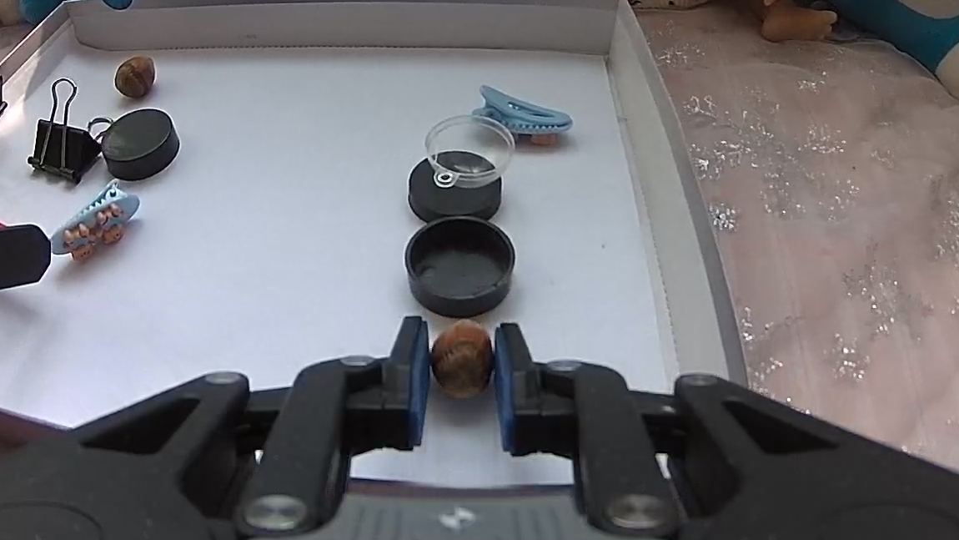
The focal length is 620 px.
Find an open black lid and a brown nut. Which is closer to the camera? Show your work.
Open black lid: pixel (461, 267), depth ~ 19.3 cm
Brown nut: pixel (461, 359), depth ~ 15.9 cm
Comparison: 15.9 < 19.3
Closer: brown nut
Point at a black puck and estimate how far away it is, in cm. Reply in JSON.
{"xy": [140, 143], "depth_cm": 23.1}
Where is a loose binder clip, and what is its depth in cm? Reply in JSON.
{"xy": [63, 146], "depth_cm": 22.6}
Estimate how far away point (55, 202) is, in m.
0.22
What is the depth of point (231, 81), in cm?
28.1
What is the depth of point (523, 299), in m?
0.19
